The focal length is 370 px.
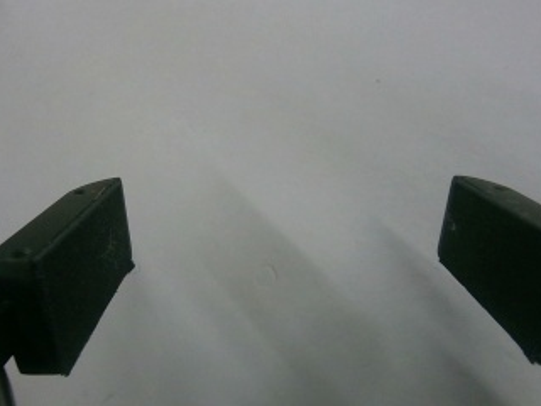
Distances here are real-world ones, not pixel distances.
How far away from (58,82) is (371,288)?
0.175m

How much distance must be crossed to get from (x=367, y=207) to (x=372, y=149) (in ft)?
0.078

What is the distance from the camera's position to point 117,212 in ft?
0.298

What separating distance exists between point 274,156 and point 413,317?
73 millimetres

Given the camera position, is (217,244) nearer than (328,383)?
No

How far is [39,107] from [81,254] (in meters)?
0.136

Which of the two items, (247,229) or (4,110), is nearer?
(247,229)

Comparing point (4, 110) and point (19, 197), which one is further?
point (4, 110)

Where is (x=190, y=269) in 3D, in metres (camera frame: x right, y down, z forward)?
(-0.028, 0.023, 0.126)

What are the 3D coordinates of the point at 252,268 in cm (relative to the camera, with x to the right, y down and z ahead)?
(-0.6, 2.2, 12.3)

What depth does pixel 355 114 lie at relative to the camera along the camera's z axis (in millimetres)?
145

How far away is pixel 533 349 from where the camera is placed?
6.8 cm

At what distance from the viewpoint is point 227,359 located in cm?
11.1

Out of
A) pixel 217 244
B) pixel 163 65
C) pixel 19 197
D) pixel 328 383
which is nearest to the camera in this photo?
pixel 328 383

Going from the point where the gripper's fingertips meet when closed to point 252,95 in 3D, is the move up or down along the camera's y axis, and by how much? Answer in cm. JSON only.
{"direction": "up", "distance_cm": 5.3}

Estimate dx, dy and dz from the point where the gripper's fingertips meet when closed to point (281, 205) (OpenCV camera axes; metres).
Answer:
(-0.001, -0.006, 0.020)

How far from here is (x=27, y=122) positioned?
17.0 cm

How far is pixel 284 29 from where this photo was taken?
0.173m

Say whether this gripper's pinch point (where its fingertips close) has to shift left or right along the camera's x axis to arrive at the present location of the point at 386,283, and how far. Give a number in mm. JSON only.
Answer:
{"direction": "right", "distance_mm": 31}

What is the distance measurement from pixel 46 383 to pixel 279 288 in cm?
8.1

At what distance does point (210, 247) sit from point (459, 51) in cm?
12.7

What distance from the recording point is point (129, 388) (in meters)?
0.111

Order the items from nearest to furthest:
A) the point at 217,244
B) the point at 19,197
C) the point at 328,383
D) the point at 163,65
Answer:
the point at 328,383, the point at 217,244, the point at 19,197, the point at 163,65

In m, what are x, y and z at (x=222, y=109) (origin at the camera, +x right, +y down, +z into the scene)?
(-0.021, -0.040, 0.156)

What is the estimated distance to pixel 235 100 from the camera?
15.8 cm

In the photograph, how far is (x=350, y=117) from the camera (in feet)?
0.476

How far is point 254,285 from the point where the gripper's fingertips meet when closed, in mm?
24
